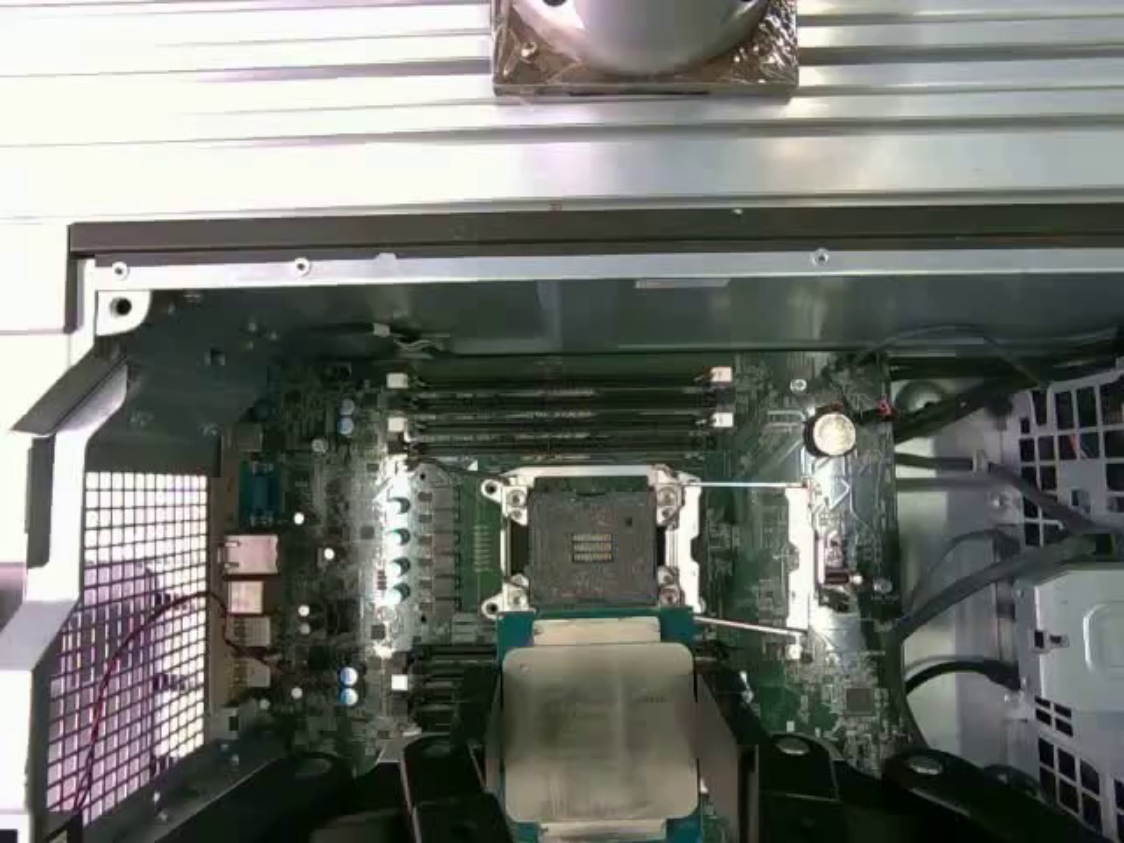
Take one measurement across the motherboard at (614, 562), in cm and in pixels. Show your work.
True size: about 30.1 cm
Edges: (223, 562), (894, 562)
Size in pixels = 894 - 223 = 671 px
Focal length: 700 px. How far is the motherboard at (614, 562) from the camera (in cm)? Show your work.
Distance = focal length * true size / size in pixels = 700 * 30.1 / 671 = 31.4 cm
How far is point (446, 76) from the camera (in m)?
0.371
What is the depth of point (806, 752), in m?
0.110
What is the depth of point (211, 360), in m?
0.247
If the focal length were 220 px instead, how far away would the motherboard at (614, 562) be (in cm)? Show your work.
Distance = focal length * true size / size in pixels = 220 * 30.1 / 671 = 9.9 cm
